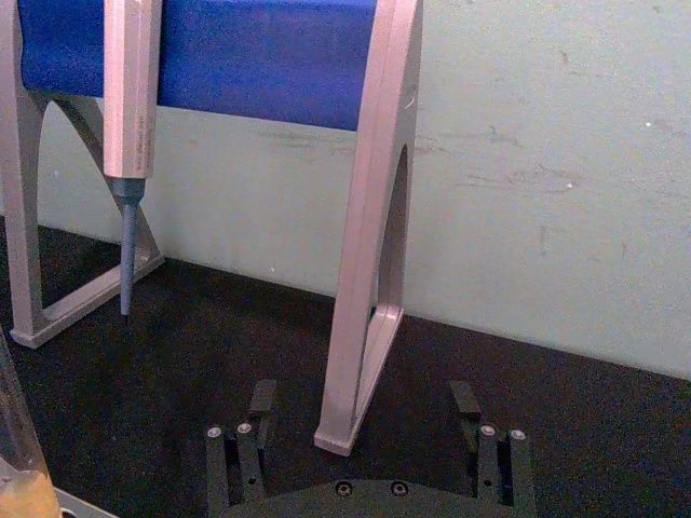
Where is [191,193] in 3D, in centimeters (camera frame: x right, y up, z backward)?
(-16.2, 7.0, -45.4)

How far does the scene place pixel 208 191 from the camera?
1.463 ft

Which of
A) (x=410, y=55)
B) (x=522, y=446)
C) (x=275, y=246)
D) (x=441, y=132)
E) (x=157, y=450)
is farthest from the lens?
(x=275, y=246)

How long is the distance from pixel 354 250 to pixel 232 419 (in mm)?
162

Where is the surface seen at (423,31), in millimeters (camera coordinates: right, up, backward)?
(61, 170, -316)

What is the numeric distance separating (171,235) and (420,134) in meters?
0.30

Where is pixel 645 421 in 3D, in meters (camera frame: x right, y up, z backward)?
(0.232, -0.125, -0.323)

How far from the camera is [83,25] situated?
0.913 feet

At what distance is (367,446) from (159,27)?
0.30 meters

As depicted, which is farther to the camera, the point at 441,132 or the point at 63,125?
the point at 63,125

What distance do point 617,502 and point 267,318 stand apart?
0.30 meters

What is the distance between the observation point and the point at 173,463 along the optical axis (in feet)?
0.91

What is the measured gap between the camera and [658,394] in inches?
13.72

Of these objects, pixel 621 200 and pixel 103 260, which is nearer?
pixel 621 200

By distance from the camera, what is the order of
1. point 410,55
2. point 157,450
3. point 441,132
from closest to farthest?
point 410,55, point 157,450, point 441,132

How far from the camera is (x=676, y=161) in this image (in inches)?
12.01

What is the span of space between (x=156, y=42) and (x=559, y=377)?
391 mm

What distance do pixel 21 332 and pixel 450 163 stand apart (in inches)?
15.35

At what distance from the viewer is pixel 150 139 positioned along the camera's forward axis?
0.875 feet

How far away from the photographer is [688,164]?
304mm

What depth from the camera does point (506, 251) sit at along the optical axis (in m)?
0.37

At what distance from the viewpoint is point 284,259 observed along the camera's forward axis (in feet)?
1.50

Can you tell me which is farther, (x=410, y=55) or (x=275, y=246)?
(x=275, y=246)
